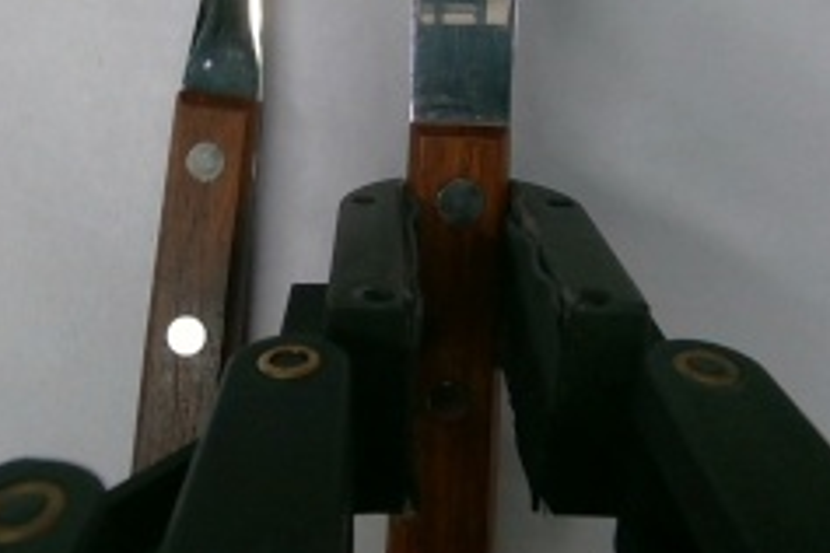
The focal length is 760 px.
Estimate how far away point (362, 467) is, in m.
0.073
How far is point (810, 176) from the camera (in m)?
0.120
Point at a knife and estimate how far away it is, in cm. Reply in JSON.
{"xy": [457, 463], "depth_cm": 9.0}
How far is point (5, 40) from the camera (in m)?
0.125
